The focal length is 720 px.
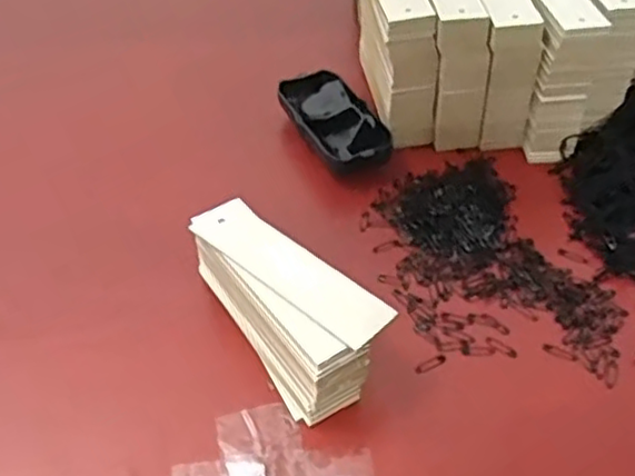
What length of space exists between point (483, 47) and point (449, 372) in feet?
0.725

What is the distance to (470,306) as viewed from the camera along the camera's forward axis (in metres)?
0.427

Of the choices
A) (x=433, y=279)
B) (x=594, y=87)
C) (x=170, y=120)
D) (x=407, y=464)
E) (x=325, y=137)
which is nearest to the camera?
(x=407, y=464)

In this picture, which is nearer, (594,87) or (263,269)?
(263,269)

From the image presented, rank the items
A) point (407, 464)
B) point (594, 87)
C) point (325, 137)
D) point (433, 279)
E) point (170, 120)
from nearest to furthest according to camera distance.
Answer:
1. point (407, 464)
2. point (433, 279)
3. point (594, 87)
4. point (325, 137)
5. point (170, 120)

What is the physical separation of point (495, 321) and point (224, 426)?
16.7 centimetres

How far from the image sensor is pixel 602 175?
0.491m

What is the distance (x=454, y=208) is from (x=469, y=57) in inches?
4.07

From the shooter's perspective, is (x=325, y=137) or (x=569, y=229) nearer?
(x=569, y=229)

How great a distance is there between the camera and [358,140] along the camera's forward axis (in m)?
0.510

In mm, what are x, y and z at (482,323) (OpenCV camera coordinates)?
(96, 50, 418)

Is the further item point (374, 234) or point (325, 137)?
point (325, 137)

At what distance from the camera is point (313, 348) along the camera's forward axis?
0.344 m

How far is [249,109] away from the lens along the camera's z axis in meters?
0.641

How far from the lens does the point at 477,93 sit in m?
0.504

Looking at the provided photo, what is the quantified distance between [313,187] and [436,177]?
87mm

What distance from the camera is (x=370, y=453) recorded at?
1.175 ft

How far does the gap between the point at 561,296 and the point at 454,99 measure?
162mm

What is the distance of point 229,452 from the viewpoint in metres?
0.362

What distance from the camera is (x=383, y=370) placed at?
395mm

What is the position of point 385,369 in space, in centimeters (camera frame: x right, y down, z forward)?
(3.8, 7.3, 39.6)

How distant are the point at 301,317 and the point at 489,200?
192 mm

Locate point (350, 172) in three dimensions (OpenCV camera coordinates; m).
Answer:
(0.024, -0.046, 0.516)
